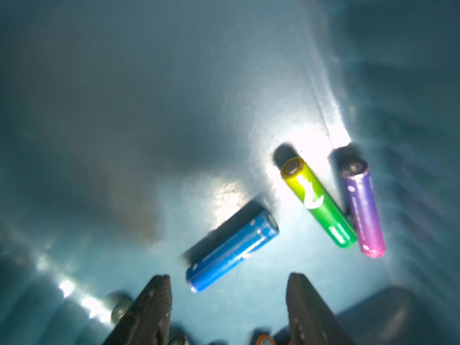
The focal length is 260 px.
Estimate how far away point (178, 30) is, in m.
0.078
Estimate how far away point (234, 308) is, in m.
0.126
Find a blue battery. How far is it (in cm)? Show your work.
Pixel: (259, 231)
Endpoints: (189, 285), (273, 219)
Span in pixels = sqrt((273 - 189)^2 + (285 - 219)^2) = 107 px
Actual span: about 4.4 cm
Distance = focal length * actual span / span in pixels = 260 * 4.4 / 107 = 10.7 cm
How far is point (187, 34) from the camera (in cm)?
7.8
